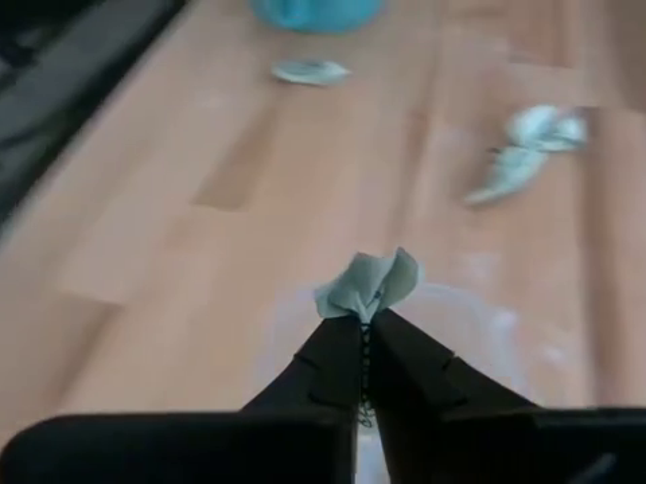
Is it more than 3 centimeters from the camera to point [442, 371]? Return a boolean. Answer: true
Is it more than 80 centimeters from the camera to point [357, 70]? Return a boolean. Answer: false
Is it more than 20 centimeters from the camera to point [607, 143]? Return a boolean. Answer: true
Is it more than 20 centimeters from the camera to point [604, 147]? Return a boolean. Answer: true
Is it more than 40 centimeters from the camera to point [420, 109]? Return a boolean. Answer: false
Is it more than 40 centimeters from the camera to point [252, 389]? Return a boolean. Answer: false
